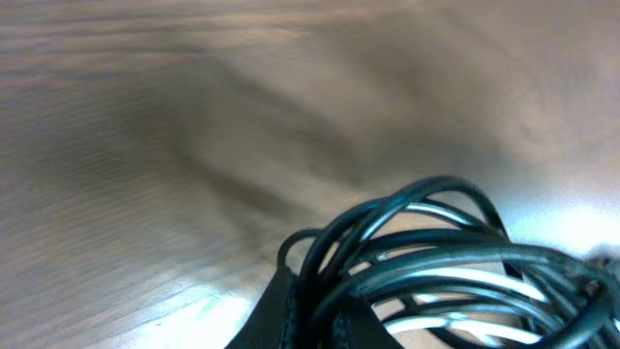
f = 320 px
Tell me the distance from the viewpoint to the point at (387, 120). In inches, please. Around 12.7 in
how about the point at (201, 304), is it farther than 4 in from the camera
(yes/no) Yes
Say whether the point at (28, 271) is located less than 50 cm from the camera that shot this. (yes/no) Yes
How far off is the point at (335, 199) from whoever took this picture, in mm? Around 285 mm
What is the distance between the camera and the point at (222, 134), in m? Around 0.257 m
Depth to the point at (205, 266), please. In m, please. Around 0.236 m
